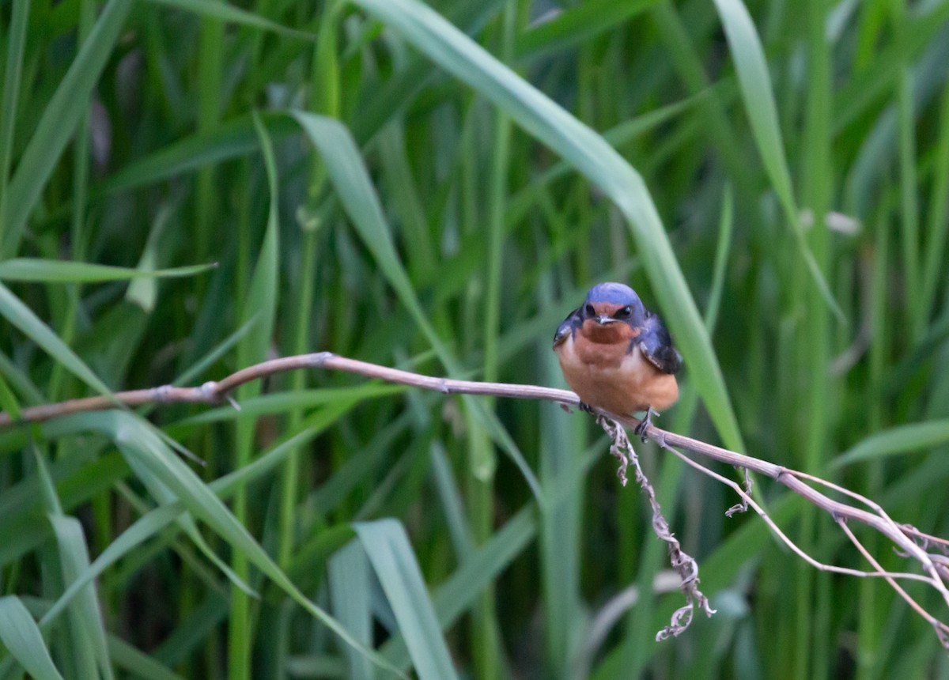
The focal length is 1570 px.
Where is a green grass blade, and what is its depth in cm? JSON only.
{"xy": [387, 256], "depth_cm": 84.9}
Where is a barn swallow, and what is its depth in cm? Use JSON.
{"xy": [618, 353], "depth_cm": 79.8}
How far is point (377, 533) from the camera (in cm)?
91.2
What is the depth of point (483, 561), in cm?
100.1
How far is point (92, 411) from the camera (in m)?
0.864
